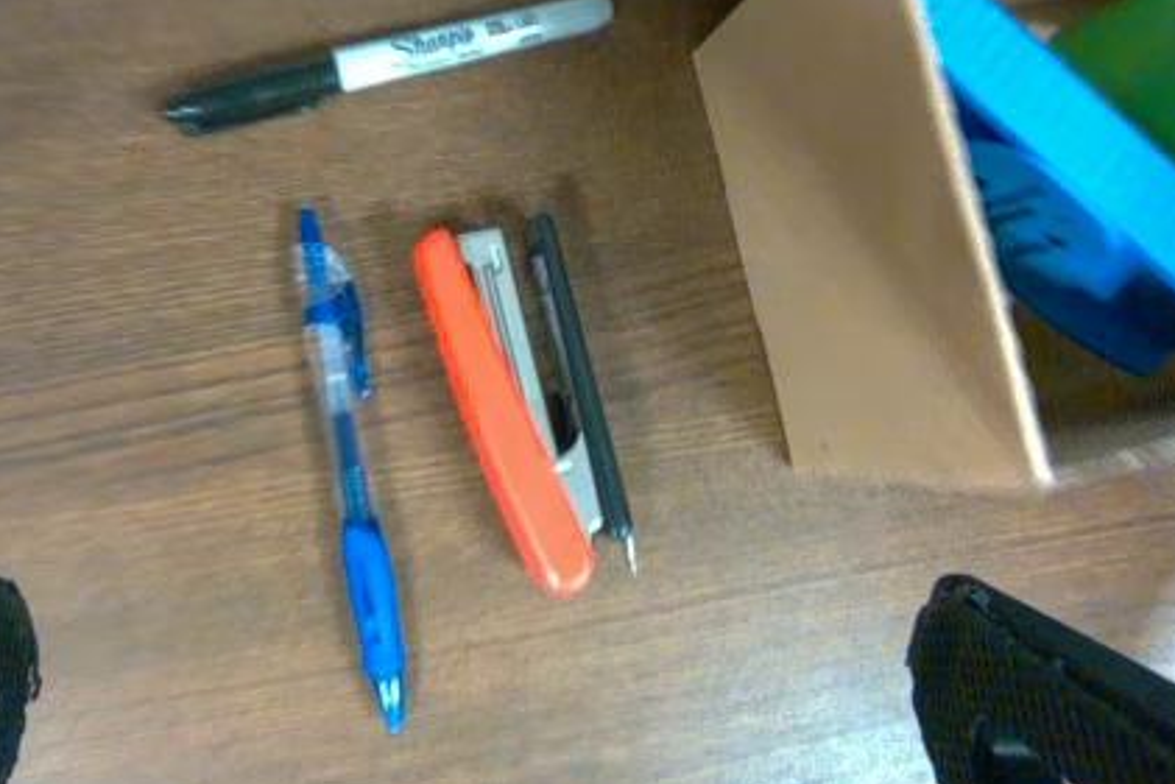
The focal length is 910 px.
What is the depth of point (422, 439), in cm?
26.3
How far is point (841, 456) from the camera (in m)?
0.244
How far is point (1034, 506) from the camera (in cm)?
28.4
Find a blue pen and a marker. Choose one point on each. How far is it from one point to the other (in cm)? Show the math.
Blue pen: at (327, 285), depth: about 25.6 cm
Marker: at (252, 99), depth: about 26.0 cm
Difference across the image: about 5.8 cm
Depth difference = 26.0 - 25.6 = 0.4 cm
Total distance = sqrt(difference across the image^2 + depth difference^2) = sqrt(5.8^2 + 0.4^2) = 5.8 cm
